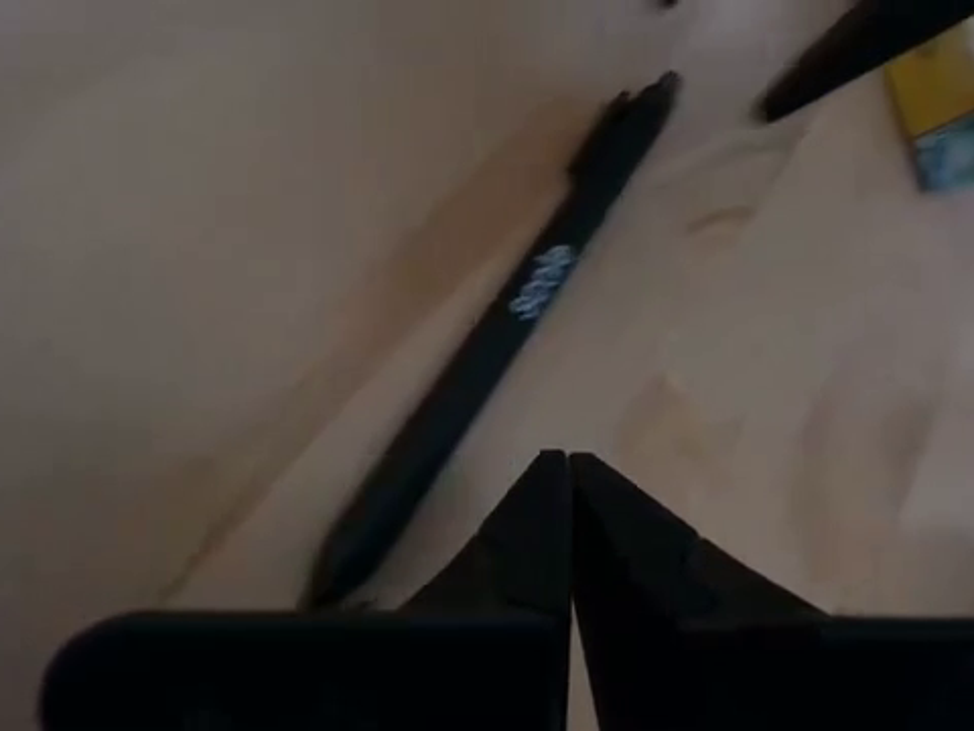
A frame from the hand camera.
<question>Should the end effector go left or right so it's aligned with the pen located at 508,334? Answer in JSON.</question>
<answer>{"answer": "left"}</answer>
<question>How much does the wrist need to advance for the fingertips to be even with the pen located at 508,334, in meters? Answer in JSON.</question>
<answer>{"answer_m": 0.030}</answer>
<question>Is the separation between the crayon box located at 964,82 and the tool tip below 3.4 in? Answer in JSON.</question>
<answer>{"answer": false}</answer>
